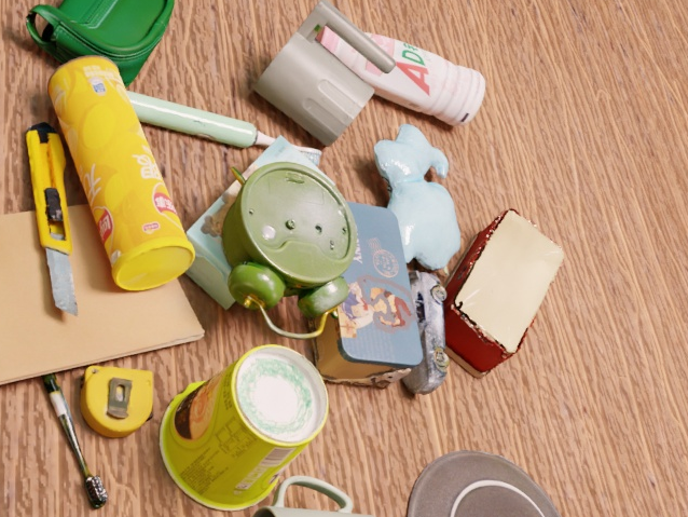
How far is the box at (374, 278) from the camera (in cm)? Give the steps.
Opposite edges: (374, 206), (365, 384)
Real size across the view ≈ 16.9 cm
Size in the image = √((374 − 365)² + (384 − 206)²) = 178 px
Focal length ≈ 990 px
Distance from the camera = focal length × real size ÷ size in the image = 990 × 16.9 ÷ 178 = 94.0 cm
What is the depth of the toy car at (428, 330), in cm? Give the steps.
Opposite edges: (431, 272), (424, 394)
Real size across the view ≈ 11.7 cm
Size in the image = √((431 − 424)² + (394 − 272)²) = 122 px
Distance from the camera = focal length × real size ÷ size in the image = 990 × 11.7 ÷ 122 = 94.9 cm
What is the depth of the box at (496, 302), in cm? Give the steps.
Opposite edges: (536, 227), (456, 362)
Real size across the view ≈ 16.0 cm
Size in the image = √((536 − 456)² + (362 − 227)²) = 157 px
Distance from the camera = focal length × real size ÷ size in the image = 990 × 16.0 ÷ 157 = 100.9 cm
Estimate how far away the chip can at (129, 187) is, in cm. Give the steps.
Opposite edges: (78, 57), (160, 287)
Real size across the view ≈ 21.5 cm
Size in the image = √((160 − 78)² + (287 − 57)²) = 244 px
Distance from the camera = focal length × real size ÷ size in the image = 990 × 21.5 ÷ 244 = 87.2 cm
